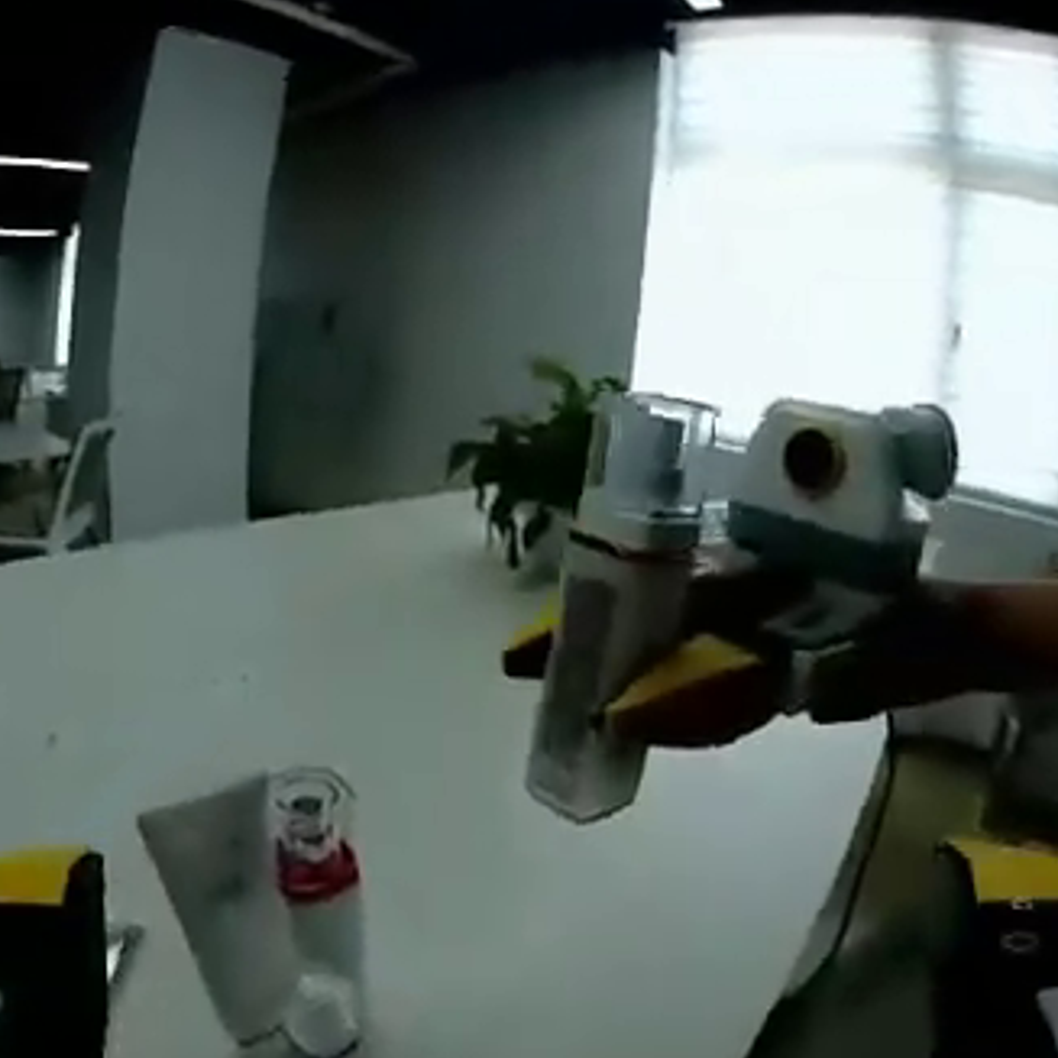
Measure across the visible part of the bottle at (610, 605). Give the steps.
Real span ≈ 3.1 cm
Edges: (562, 596), (679, 620)
Span in the image = √((679 - 562)² + (620 - 596)²) = 119 px
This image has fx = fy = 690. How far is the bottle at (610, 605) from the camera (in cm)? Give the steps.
Distance = focal length × real span / span in the image = 690 × 3.1 / 119 = 18.0 cm
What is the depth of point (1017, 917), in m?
0.070
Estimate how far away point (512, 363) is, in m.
2.922
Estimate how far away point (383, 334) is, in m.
3.314
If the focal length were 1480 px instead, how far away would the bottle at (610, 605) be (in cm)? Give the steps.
Distance = focal length × real span / span in the image = 1480 × 3.1 / 119 = 38.6 cm
